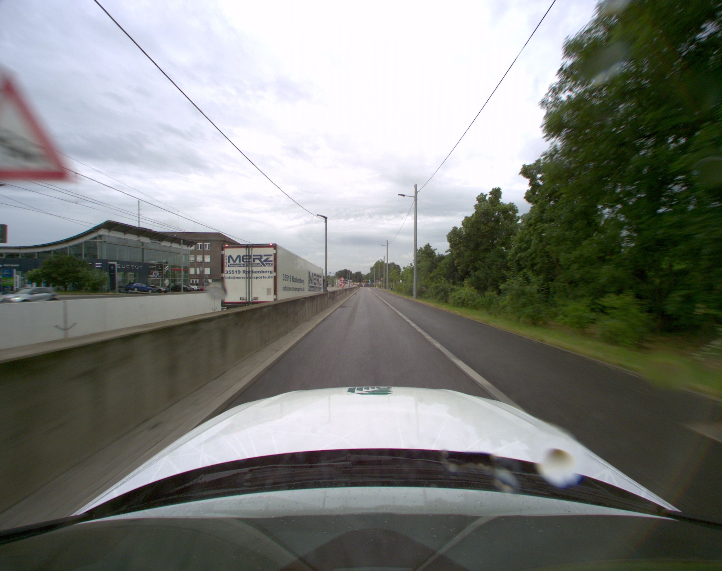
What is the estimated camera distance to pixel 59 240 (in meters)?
43.0

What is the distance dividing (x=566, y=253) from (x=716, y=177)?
8924 mm

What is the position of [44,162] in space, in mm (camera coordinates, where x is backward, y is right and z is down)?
(-1839, -2190, -811)

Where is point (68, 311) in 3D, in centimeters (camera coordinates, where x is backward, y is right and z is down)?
(-1061, -1167, 106)

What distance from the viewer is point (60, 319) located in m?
10.3

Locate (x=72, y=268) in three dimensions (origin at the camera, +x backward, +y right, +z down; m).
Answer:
(-39.19, -42.66, -2.17)

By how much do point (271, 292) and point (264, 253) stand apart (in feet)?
5.67

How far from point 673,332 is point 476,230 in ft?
51.8

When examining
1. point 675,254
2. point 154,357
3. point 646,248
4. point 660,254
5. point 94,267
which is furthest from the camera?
point 94,267

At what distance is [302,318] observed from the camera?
395 inches

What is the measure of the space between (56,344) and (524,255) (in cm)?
2392

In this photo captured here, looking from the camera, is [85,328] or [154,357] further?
[85,328]

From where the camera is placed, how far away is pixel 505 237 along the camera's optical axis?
73.5ft

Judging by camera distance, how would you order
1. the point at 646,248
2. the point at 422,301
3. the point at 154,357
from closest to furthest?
the point at 154,357
the point at 646,248
the point at 422,301

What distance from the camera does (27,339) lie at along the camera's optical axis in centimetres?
933

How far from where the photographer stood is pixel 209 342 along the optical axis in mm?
4005

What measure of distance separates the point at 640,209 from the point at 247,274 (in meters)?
14.7

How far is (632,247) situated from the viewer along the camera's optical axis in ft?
30.6

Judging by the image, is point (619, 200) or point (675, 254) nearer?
point (675, 254)

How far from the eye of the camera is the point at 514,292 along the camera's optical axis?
10.7 meters

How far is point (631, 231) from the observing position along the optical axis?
10.2m

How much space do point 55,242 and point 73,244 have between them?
271 cm
